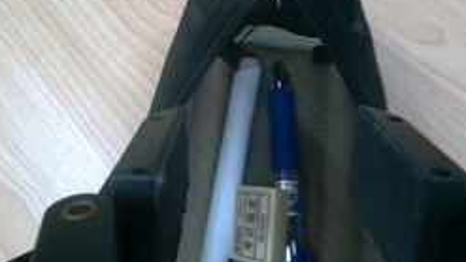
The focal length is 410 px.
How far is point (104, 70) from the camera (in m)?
0.222
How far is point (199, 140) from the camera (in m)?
0.204
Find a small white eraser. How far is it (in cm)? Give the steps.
Location: (261, 202)
Edge pixels: (234, 224), (285, 228)
Size in the image = sqrt((285 - 234)**2 + (228 - 224)**2) = 51 px
Actual size ~ 2.3 cm
Distance = focal length * actual size / size in the image = 410 * 2.3 / 51 = 18.5 cm
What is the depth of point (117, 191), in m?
0.073
